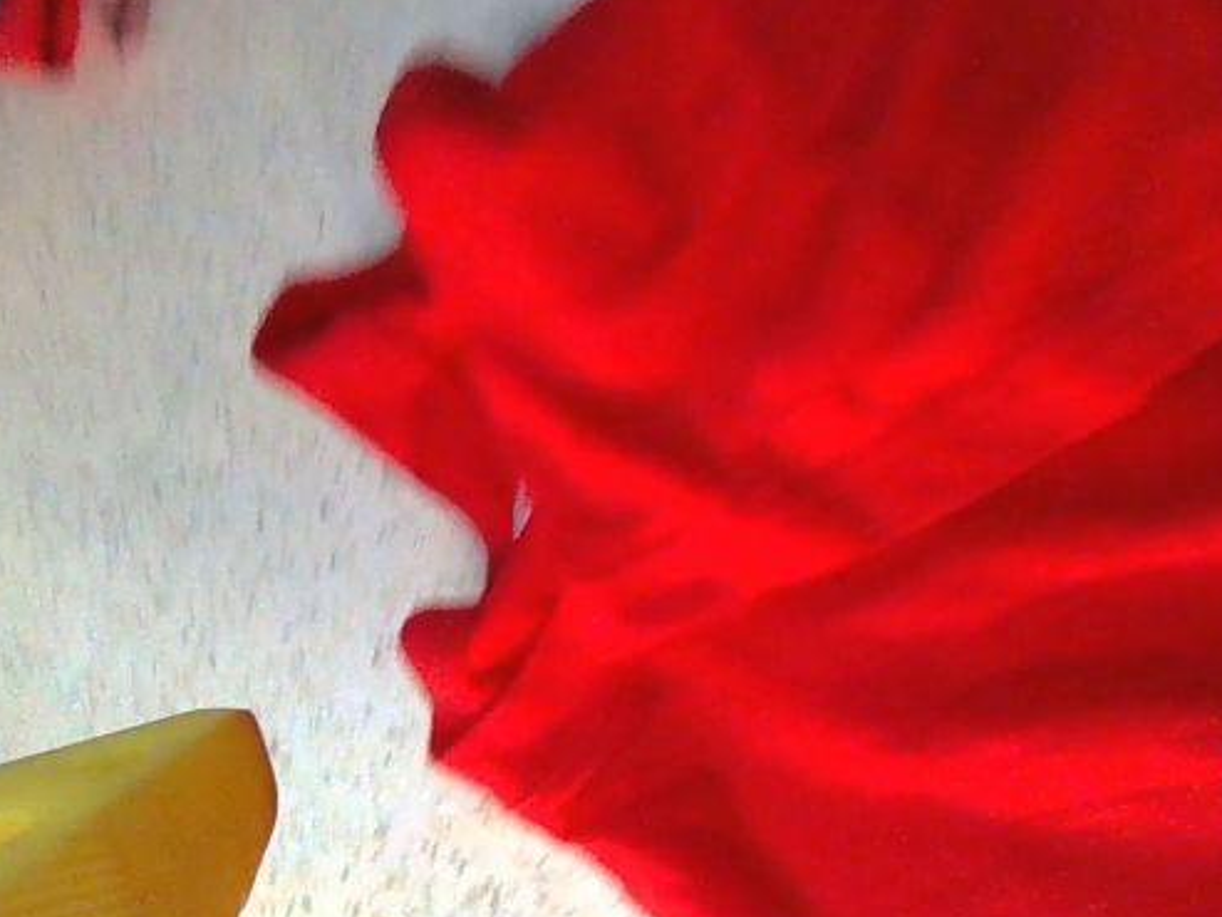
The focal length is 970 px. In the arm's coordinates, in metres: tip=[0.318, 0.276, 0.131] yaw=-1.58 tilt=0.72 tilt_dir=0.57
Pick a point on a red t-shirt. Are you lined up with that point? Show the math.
Red t-shirt: at (980, 415)
Going straight down, the gripper lands at: (991, 631)
Offset right in the image ≈ 0.002 m
Offset up in the image ≈ 0.042 m
Image right, in the arm's axes = (cos(yaw), sin(yaw)) = (cos(-1.58), sin(-1.58)) = (-0.009, -1.000)
Image up, in the arm's axes = (-sin(yaw), cos(yaw)) = (1.000, -0.009)
Move = offset right × image right + offset up × image up = 0.002 × (-0.009, -1.000) + 0.042 × (1.000, -0.009) = (0.042, -0.002) m
New position = tip + move = (0.318, 0.276) + (0.042, -0.002) = (0.360, 0.274) m
Distance to move = √(0.042² + (-0.002)²) = 0.042 m
Lined up (within 0.02 m)? 0.042 ≥ 0.02, so no
